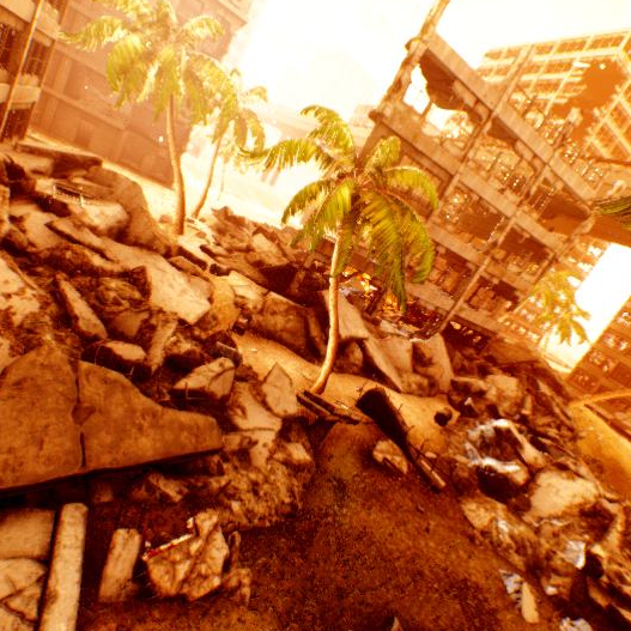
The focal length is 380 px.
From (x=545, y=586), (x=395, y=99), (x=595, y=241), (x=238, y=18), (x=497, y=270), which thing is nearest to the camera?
(x=545, y=586)

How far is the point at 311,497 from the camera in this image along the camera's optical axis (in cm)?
956

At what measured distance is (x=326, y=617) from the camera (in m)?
7.32

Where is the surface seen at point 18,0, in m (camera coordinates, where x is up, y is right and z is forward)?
(9.99, -9.42, 11.47)

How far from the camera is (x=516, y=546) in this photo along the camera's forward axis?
1093cm

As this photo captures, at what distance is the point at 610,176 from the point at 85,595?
3914cm

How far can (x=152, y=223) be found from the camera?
1333 cm

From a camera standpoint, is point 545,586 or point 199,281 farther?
point 199,281

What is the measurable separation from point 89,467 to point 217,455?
2.94 m

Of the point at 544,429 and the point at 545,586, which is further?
the point at 544,429

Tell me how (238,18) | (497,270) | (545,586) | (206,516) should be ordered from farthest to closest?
(238,18)
(497,270)
(545,586)
(206,516)

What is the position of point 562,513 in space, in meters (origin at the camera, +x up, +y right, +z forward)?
(-6.09, 7.66, 12.36)

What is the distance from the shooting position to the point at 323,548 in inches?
334

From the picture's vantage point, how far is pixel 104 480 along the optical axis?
627 centimetres

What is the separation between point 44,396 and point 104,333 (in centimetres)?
287

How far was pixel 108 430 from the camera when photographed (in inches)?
243

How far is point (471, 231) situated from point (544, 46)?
162 ft

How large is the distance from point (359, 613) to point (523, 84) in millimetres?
72760

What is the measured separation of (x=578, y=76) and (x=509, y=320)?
3666 cm

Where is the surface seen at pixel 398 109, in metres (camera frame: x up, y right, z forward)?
(8.61, 3.43, 15.42)

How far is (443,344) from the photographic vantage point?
2139cm

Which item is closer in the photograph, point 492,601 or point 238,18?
point 492,601

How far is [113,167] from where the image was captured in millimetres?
30158
